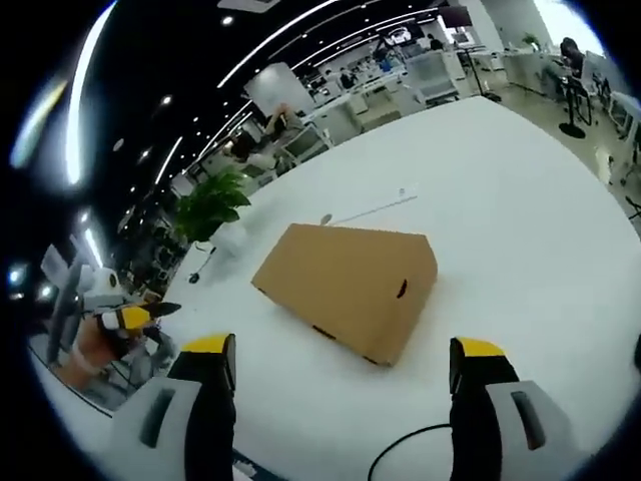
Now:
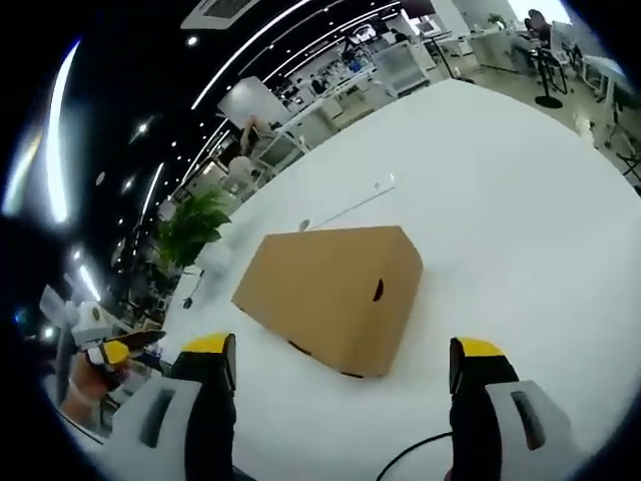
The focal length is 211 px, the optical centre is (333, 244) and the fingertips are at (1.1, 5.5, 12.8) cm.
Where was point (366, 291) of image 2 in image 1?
[390, 288]
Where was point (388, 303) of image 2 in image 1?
[407, 301]
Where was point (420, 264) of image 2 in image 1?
[435, 270]
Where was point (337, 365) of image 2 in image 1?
[359, 350]
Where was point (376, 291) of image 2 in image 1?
[400, 289]
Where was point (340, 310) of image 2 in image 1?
[365, 302]
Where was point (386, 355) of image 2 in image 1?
[400, 345]
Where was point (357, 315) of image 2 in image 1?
[381, 308]
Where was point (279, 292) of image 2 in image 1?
[306, 279]
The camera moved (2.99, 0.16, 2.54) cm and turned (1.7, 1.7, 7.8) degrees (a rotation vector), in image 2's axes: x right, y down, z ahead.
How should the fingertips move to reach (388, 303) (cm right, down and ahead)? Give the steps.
Match in image 1: (407, 301)
Lens distortion: too large to triangulate
Estimated depth ≈ 18.9 cm
Right of the camera ≈ 5.2 cm
Down from the camera ≈ 5.5 cm
Offset = (right, down, depth) - fingertips = (5.2, 5.5, 18.9) - (1.1, 5.5, 12.8) = (4.1, 0.0, 6.1) cm
Would the fingertips close on that exact spot? no
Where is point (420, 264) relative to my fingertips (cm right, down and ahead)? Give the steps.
Match in image 1: (435, 270)
Lens distortion: too large to triangulate
Estimated depth ≈ 23.4 cm
Right of the camera ≈ 10.3 cm
Down from the camera ≈ 2.3 cm
Offset = (right, down, depth) - fingertips = (10.3, 2.3, 23.4) - (1.1, 5.5, 12.8) = (9.2, -3.2, 10.6) cm
Would the fingertips close on that exact spot? no
